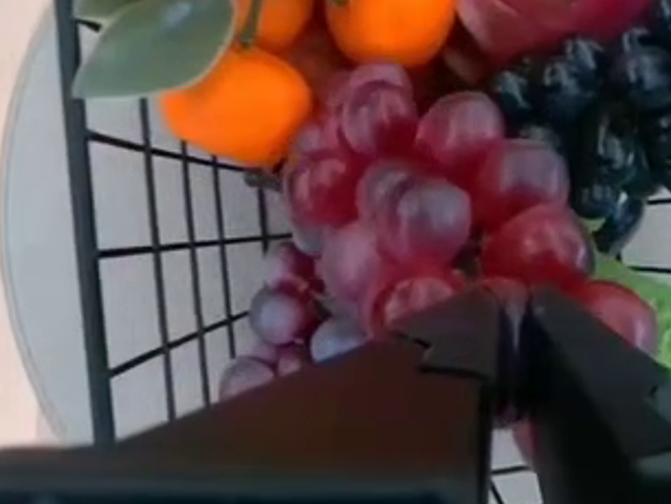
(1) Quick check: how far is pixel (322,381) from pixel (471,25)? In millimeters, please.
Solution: Roughly 190 millimeters in a straight line.
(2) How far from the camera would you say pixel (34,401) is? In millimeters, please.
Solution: Somewhere near 296 millimeters.
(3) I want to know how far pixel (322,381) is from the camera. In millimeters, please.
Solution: Its depth is about 69 millimeters.
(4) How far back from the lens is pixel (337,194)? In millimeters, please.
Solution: It's about 179 millimeters away.
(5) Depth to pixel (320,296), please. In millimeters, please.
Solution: It's 231 millimeters away.
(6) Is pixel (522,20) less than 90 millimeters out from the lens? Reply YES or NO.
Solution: NO.
